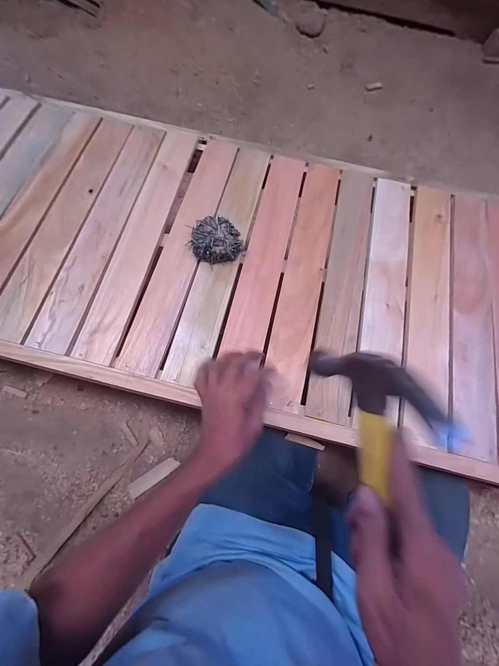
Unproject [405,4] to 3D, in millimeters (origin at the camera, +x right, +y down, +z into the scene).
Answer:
(733, -1540, 1308)

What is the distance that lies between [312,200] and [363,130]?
2.798ft

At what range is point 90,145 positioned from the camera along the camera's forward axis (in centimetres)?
60.0

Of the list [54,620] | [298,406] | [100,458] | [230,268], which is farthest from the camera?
[100,458]

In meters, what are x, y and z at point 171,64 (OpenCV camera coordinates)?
(-0.326, -1.116, 1.159)

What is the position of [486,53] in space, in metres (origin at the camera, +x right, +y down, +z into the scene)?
(1.132, -1.333, 1.329)

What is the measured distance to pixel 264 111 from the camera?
3.720ft

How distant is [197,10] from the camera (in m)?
1.200

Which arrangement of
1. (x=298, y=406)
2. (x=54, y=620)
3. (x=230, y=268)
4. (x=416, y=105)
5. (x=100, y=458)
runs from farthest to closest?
(x=416, y=105) → (x=100, y=458) → (x=230, y=268) → (x=298, y=406) → (x=54, y=620)

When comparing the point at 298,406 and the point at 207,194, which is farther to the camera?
the point at 207,194

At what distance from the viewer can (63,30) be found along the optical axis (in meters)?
1.170

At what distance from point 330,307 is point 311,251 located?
0.391 feet

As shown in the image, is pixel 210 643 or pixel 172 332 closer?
pixel 210 643

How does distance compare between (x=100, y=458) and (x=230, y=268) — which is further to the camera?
(x=100, y=458)

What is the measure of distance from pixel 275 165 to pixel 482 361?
1.806ft

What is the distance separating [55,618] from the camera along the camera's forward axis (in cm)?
25.6

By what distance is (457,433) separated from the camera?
0.437m

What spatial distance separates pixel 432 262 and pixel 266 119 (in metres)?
0.981

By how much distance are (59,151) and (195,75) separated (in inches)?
36.40

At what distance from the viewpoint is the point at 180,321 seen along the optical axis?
0.481 m

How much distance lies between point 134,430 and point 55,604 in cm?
53.5

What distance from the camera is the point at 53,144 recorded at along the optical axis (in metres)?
0.593

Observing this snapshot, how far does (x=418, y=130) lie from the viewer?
1142mm
